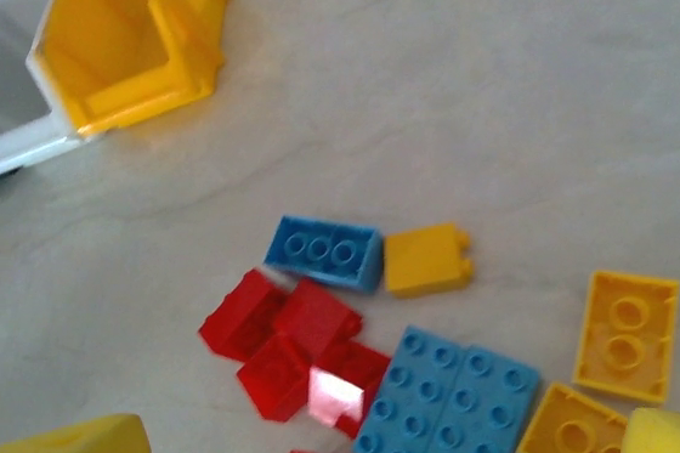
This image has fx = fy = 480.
### Would taping a card over the left half of the image leave the red lego seen at x=234, y=330 mostly uncovered?
No

### If you convert top-origin pixel y to y-up coordinates using y' = height - y, which has the larger y', the yellow brick seen at x=424, y=261 or the red lego seen at x=234, y=330?
The yellow brick

### If you index the photo as a matrix with rows counted from the top, does the red lego seen at x=234, y=330 sit in a later row than the yellow brick seen at x=424, y=261?
Yes

### After mirroring the image top-to-bottom, is the red lego seen at x=234, y=330 on the right or left side?
Left

### Sweeping sideways from the photo's centre, which direction gets you to the edge without ever passing the white bin seen at x=33, y=126, left or right?
Right

